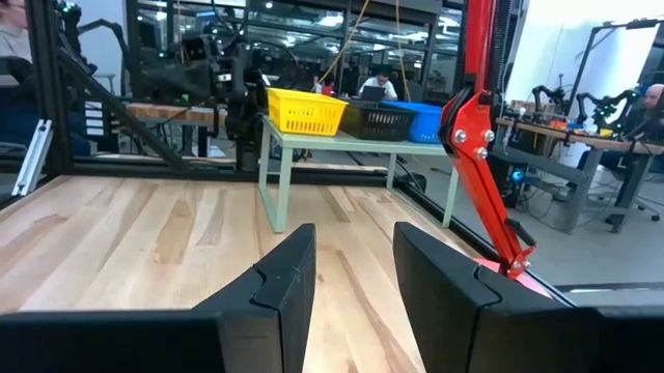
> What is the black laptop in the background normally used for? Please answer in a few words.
Computing and office work
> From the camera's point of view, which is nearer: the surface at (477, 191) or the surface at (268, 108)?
The surface at (477, 191).
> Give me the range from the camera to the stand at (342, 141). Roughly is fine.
0.53m.
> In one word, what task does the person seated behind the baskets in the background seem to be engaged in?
Computing
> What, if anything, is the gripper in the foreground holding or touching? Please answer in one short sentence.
The gripper is open and is not holding anything.
